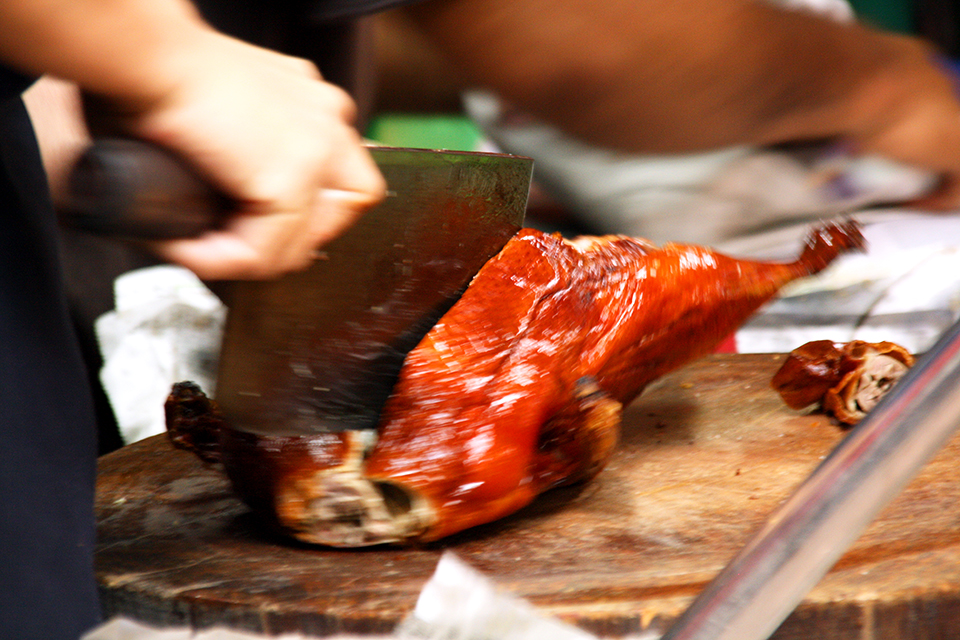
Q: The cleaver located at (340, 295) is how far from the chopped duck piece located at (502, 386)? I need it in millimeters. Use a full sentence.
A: Between the chopped duck piece located at (502, 386) and the cleaver located at (340, 295), the distance is 100 mm.
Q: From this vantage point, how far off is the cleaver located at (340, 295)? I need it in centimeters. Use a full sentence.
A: Seen from the camera, the cleaver located at (340, 295) lies at a depth of 54.1 cm.
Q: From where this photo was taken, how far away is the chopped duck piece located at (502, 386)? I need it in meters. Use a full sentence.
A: The chopped duck piece located at (502, 386) lies at roughly 0.581 m from the camera.
